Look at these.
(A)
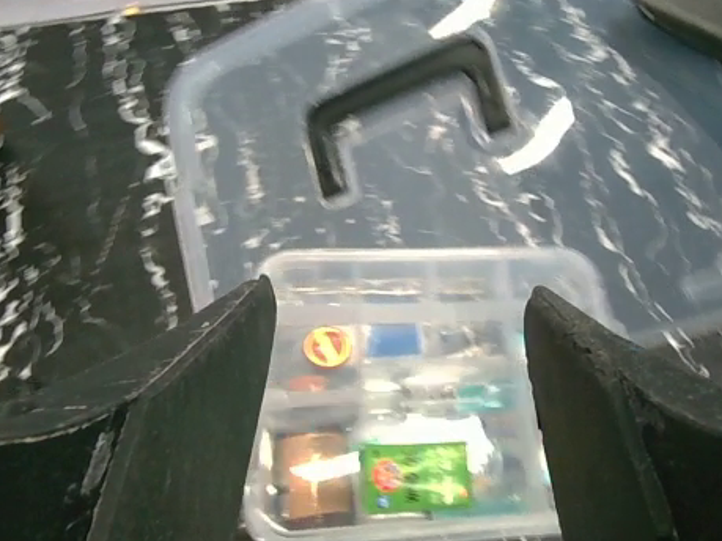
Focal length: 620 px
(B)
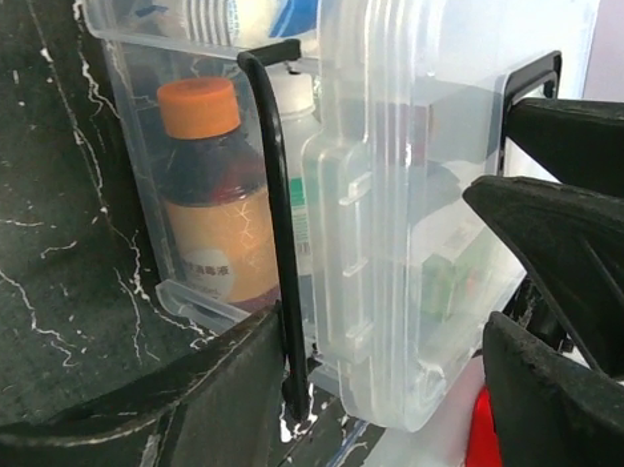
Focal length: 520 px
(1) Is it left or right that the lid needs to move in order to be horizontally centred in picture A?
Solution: left
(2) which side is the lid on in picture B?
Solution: left
